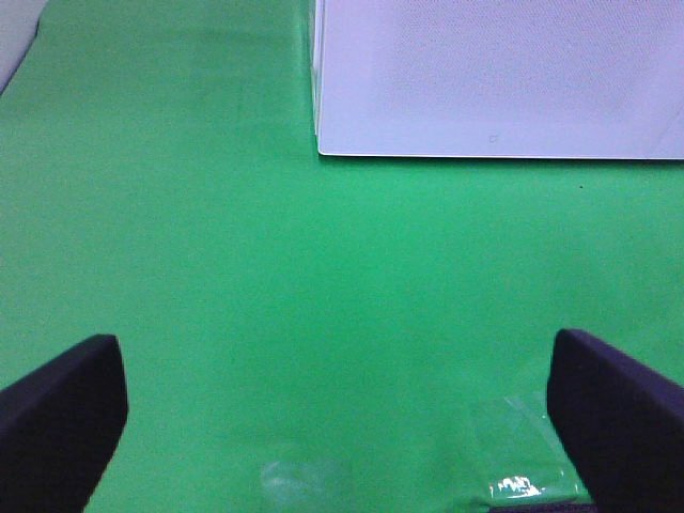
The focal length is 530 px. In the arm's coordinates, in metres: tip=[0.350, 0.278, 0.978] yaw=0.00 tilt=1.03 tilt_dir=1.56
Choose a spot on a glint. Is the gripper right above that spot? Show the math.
Glint: pixel (513, 482)
Going straight down, the gripper lands: below the image
Gap right in the image ~ 0.127 m
Gap up in the image ~ 0.039 m
Image right, in the arm's axes = (cos(yaw), sin(yaw)) = (cos(0.00), sin(0.00)) = (1.000, 0.000)
Image up, in the arm's axes = (-sin(yaw), cos(yaw)) = (0.000, 1.000)
Move = gap right * image right + gap up * image up = 0.127 * (1.000, 0.000) + 0.039 * (0.000, 1.000) = (0.127, 0.039) m
New position = tip + move = (0.350, 0.278) + (0.127, 0.039) = (0.477, 0.317) m
Length of the move = sqrt(0.127**2 + 0.039**2) = 0.133 m
Lined up (within 0.02 m)? 0.133 >= 0.02, so no
